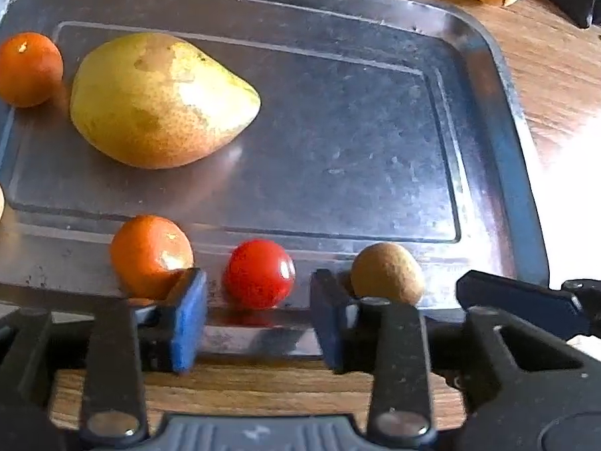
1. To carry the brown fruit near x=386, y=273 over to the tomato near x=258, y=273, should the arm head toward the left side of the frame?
yes
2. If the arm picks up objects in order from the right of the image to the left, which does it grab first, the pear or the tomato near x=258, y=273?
the tomato
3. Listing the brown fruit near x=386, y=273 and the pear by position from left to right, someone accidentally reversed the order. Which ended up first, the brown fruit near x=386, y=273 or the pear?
the brown fruit
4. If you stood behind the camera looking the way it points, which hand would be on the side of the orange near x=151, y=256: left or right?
left
